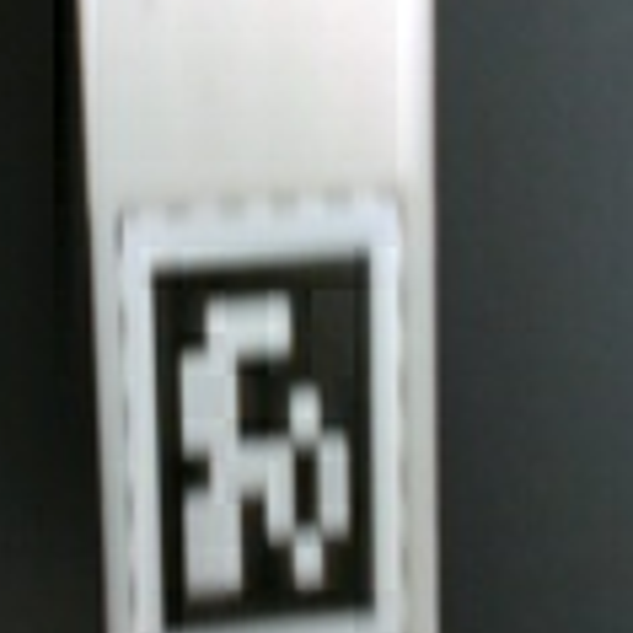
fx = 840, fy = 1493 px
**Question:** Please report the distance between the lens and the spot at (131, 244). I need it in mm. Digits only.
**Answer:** 75

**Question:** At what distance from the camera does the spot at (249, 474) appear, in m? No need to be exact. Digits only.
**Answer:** 0.08

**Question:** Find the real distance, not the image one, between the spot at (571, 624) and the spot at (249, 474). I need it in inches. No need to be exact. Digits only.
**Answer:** 2

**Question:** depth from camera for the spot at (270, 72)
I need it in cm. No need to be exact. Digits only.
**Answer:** 8

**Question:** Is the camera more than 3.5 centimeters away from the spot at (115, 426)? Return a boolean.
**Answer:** True

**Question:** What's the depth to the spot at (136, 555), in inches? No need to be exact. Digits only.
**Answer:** 3

